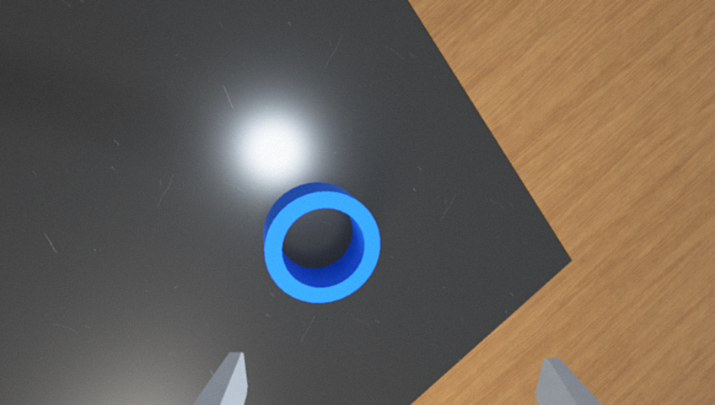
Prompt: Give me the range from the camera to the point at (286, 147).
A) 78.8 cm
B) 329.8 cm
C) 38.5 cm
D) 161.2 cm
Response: C

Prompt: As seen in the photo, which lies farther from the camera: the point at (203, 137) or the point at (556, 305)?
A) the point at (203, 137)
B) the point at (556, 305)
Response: B

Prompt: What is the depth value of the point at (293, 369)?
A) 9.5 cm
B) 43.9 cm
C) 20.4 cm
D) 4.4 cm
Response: B

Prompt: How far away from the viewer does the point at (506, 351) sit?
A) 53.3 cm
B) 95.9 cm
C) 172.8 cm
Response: C

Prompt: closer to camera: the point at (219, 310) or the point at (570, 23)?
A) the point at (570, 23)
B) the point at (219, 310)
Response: B

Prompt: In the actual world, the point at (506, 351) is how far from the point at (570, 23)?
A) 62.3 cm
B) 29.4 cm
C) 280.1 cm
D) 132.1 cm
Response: D

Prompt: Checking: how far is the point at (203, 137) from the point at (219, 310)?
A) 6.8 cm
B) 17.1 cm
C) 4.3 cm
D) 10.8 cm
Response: B

